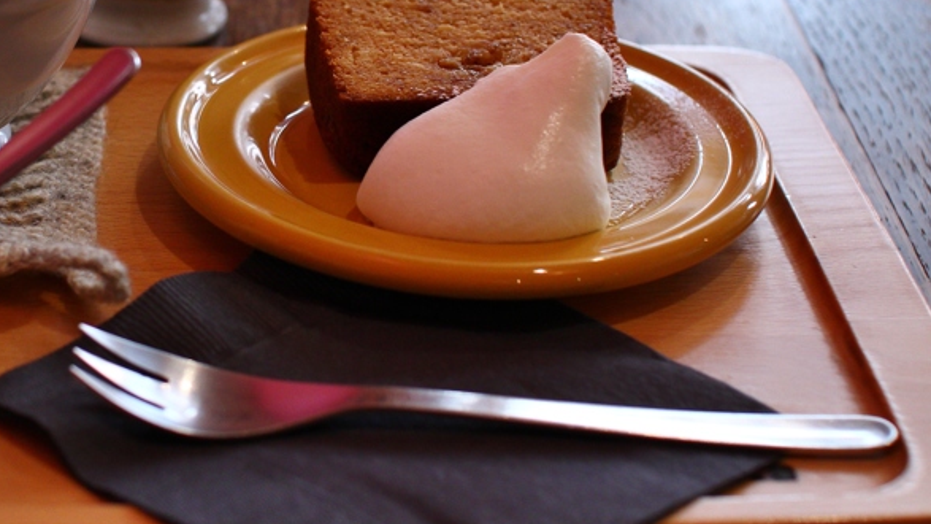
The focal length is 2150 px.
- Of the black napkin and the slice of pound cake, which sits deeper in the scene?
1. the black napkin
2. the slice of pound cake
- 2
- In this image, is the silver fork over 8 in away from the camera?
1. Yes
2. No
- 1
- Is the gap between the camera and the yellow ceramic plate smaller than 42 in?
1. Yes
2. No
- 1
